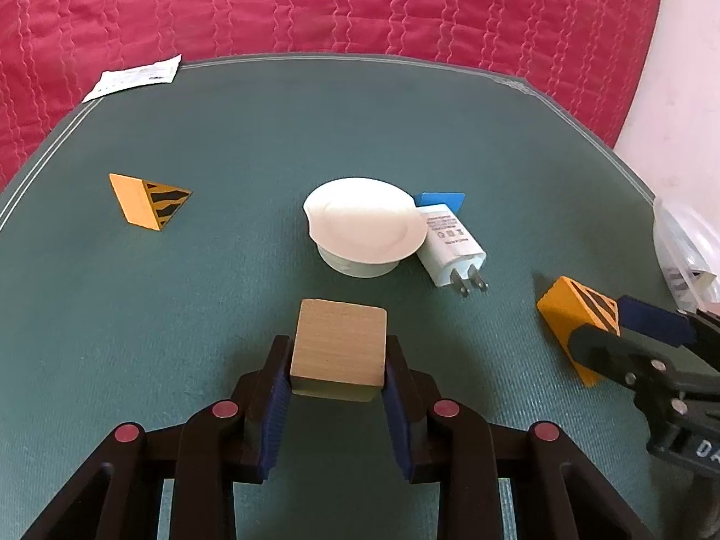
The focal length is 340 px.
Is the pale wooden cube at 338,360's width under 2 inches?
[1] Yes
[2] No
[1]
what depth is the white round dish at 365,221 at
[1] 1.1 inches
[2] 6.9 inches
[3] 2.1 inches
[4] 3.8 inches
[2]
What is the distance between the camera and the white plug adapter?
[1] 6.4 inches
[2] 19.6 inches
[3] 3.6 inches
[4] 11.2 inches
[1]
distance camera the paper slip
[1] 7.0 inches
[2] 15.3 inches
[2]
